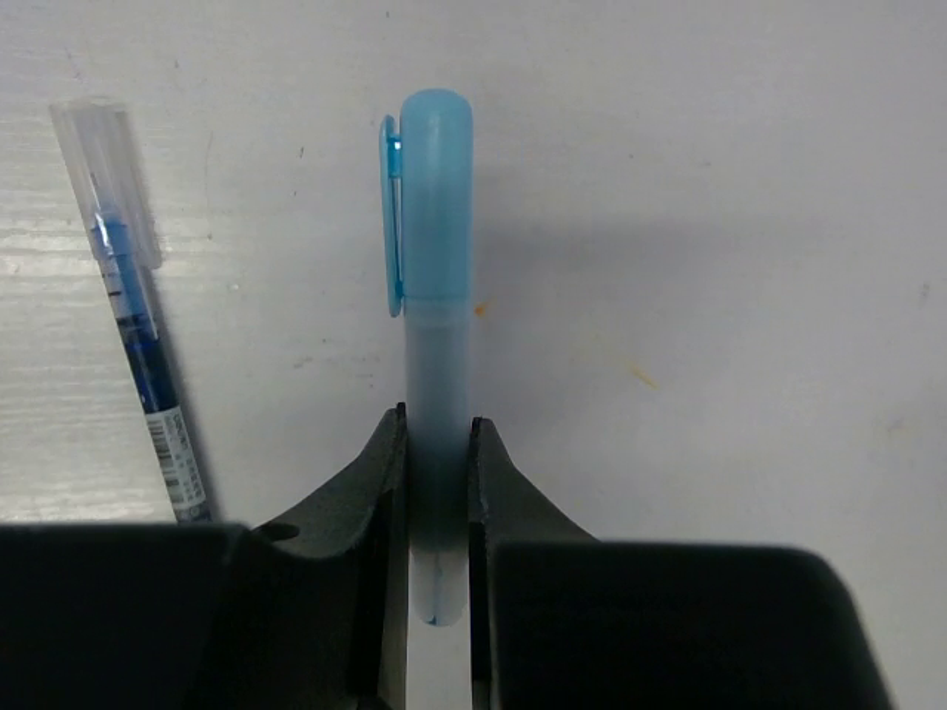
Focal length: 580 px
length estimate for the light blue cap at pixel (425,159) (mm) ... 39
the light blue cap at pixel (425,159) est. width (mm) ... 18
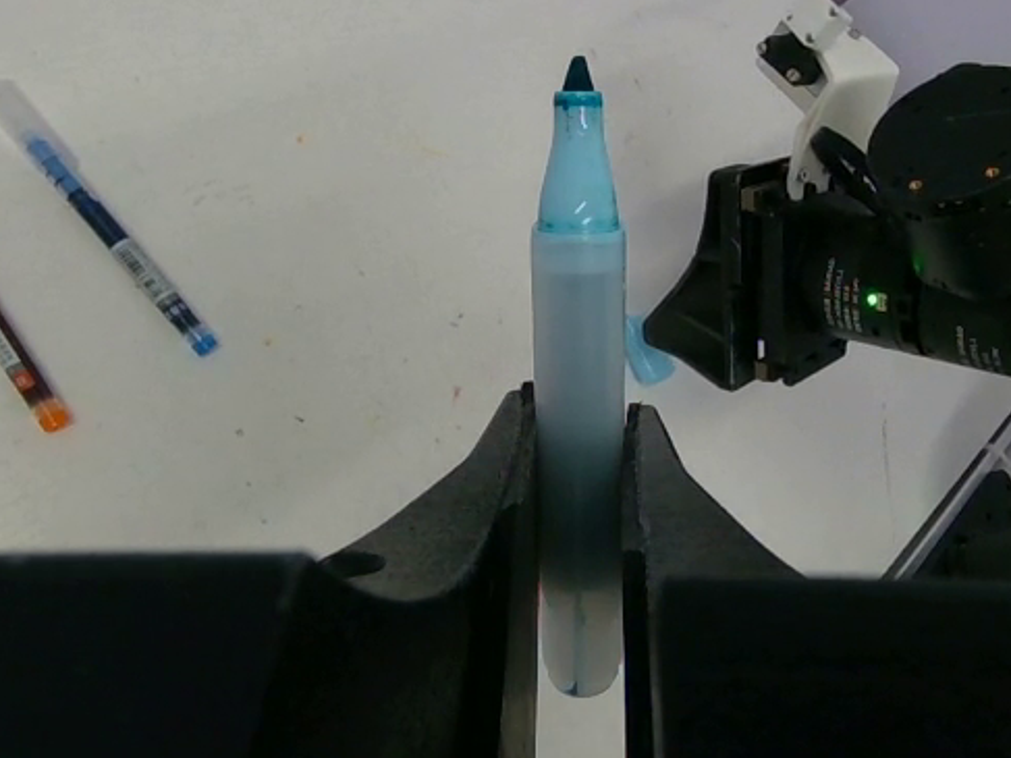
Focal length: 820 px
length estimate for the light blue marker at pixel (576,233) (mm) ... 104
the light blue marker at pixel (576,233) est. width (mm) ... 14
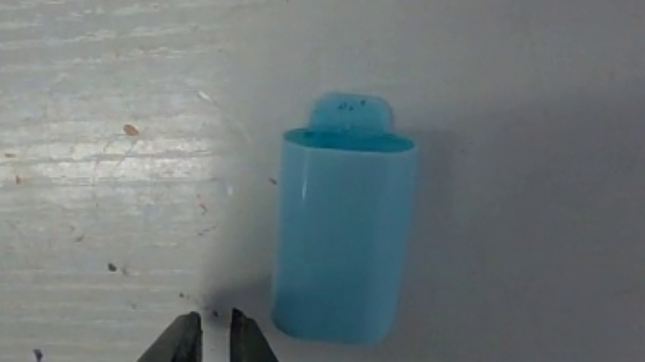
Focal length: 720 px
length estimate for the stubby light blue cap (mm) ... 47
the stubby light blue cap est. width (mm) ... 24
